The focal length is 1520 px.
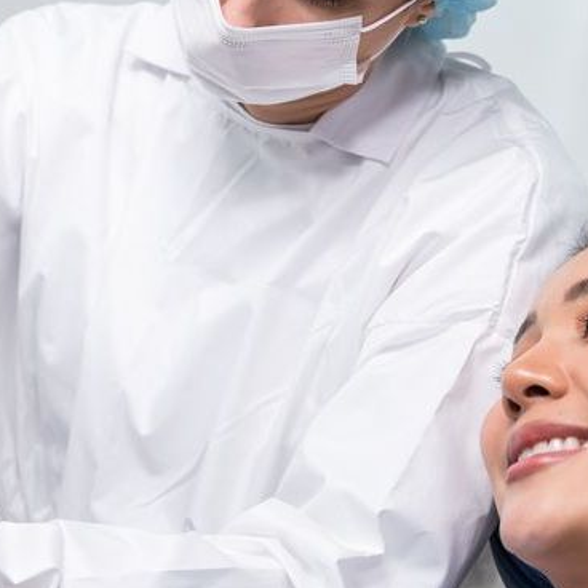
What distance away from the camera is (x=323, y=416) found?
1.30 m

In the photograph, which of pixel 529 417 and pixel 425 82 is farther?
pixel 425 82

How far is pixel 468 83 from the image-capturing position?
1564 millimetres

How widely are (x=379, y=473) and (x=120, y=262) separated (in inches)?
16.0

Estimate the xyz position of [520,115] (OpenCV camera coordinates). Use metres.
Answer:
(0.23, -0.18, 1.51)

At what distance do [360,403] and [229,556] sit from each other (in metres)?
0.19

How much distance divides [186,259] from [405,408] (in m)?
0.34

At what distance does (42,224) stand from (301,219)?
0.85 ft

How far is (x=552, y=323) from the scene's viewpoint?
49.3 inches

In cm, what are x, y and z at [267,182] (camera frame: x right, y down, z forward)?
(-3, -11, 154)

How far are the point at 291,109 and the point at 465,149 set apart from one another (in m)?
0.18

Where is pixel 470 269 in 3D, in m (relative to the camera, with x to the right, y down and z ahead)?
(0.16, -0.02, 1.36)

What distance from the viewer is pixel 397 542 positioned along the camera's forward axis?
4.03ft

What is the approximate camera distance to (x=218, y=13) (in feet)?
4.51

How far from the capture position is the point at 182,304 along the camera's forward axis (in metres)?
1.49

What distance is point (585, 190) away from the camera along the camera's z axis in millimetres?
1482

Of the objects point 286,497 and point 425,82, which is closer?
point 286,497

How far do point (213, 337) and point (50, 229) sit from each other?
0.20m

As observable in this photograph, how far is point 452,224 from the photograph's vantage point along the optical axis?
139cm

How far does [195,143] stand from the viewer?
5.14 ft

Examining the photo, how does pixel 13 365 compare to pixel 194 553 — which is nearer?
pixel 194 553
